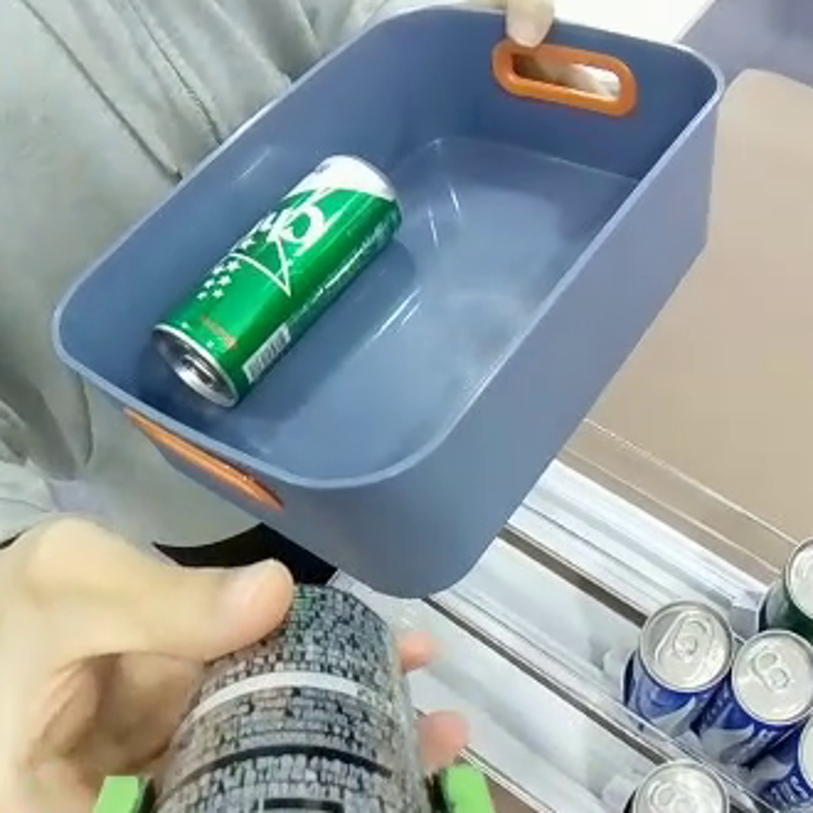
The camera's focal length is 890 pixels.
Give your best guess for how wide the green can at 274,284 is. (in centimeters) about 5.0 cm
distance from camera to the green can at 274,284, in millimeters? about 389 mm
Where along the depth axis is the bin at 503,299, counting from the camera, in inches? about 16.4 in
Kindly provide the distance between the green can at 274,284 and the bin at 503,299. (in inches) about 4.5 in
